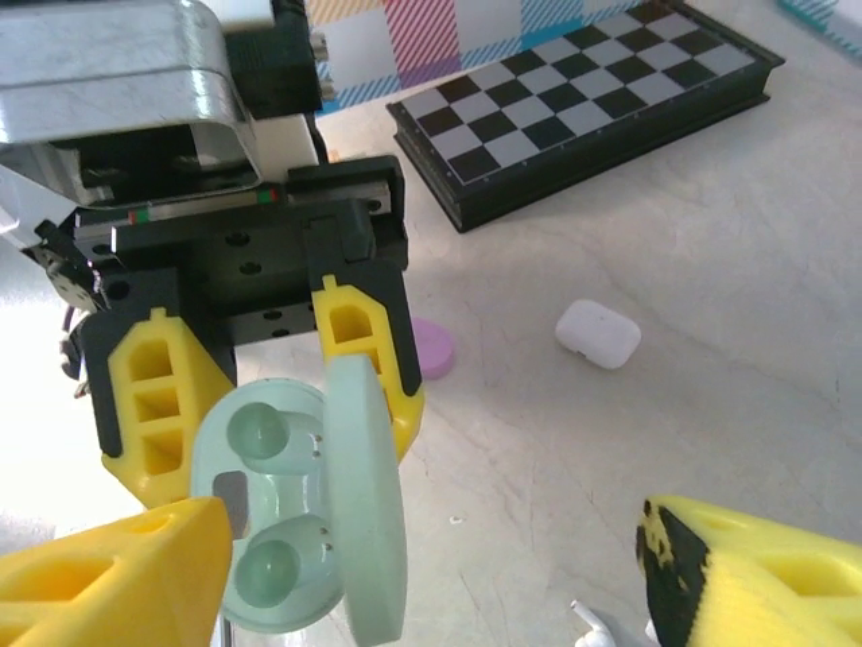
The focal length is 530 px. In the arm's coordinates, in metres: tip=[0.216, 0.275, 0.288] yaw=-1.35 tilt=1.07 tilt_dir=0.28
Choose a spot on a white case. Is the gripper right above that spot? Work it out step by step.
White case: at (598, 333)
Where the gripper would land: (484, 645)
Error right in the image ≈ 0.101 m
Error up in the image ≈ 0.200 m
Image right, in the arm's axes = (cos(yaw), sin(yaw)) = (cos(-1.35), sin(-1.35)) = (0.219, -0.976)
Image up, in the arm's axes = (-sin(yaw), cos(yaw)) = (0.976, 0.219)
Move = error right × image right + error up × image up = 0.101 × (0.219, -0.976) + 0.200 × (0.976, 0.219) = (0.217, -0.055) m
Target = tip + move = (0.216, 0.275) + (0.217, -0.055) = (0.433, 0.220) m
Length of the move = √(0.217² + (-0.055)²) = 0.224 m
Lined up (within 0.02 m)? 0.224 ≥ 0.02, so no
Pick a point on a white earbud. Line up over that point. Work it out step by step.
White earbud: at (593, 624)
Where the gripper would land: (484, 645)
Error right in the image ≈ 0.066 m
Error up in the image ≈ 0.009 m
Image right, in the arm's axes = (cos(yaw), sin(yaw)) = (cos(-1.35), sin(-1.35)) = (0.219, -0.976)
Image up, in the arm's axes = (-sin(yaw), cos(yaw)) = (0.976, 0.219)
Move = error right × image right + error up × image up = 0.066 × (0.219, -0.976) + 0.009 × (0.976, 0.219) = (0.023, -0.062) m
Target = tip + move = (0.216, 0.275) + (0.023, -0.062) = (0.239, 0.213) m
Length of the move = √(0.023² + (-0.062)²) = 0.066 m
Already lined up (within 0.02 m)? 0.066 ≥ 0.02, so no
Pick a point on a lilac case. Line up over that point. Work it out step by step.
Lilac case: at (433, 351)
Where the gripper would land: (484, 645)
Error right in the image ≈ -0.025 m
Error up in the image ≈ 0.195 m
Image right, in the arm's axes = (cos(yaw), sin(yaw)) = (cos(-1.35), sin(-1.35)) = (0.219, -0.976)
Image up, in the arm's axes = (-sin(yaw), cos(yaw)) = (0.976, 0.219)
Move = error right × image right + error up × image up = -0.025 × (0.219, -0.976) + 0.195 × (0.976, 0.219) = (0.185, 0.067) m
Target = tip + move = (0.216, 0.275) + (0.185, 0.067) = (0.401, 0.342) m
Length of the move = √(0.185² + 0.067²) = 0.197 m
Already lined up (within 0.02 m)? 0.197 ≥ 0.02, so no
